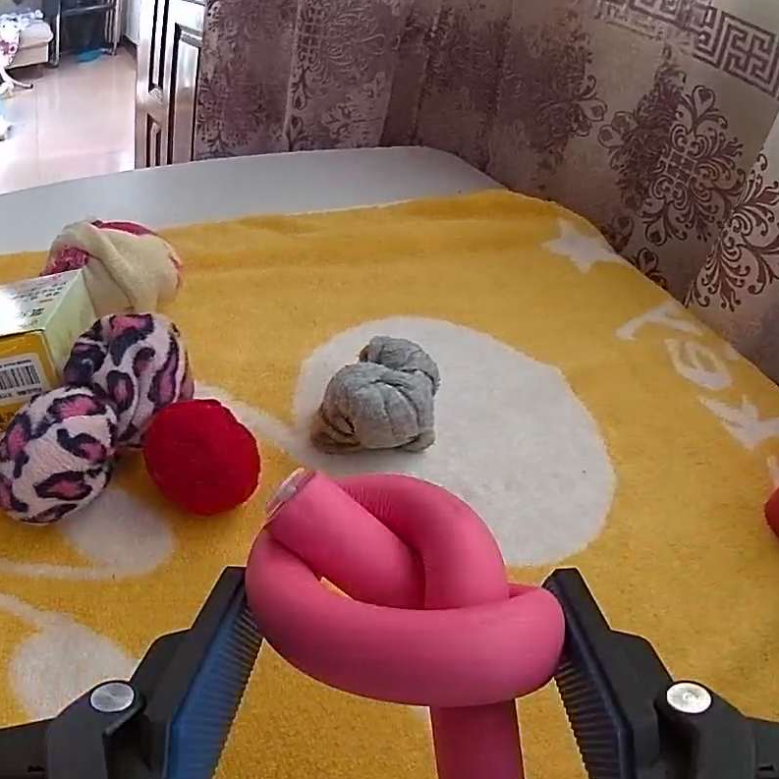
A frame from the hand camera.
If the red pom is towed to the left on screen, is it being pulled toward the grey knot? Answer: No.
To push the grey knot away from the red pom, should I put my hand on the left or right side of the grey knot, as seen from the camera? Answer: Left.
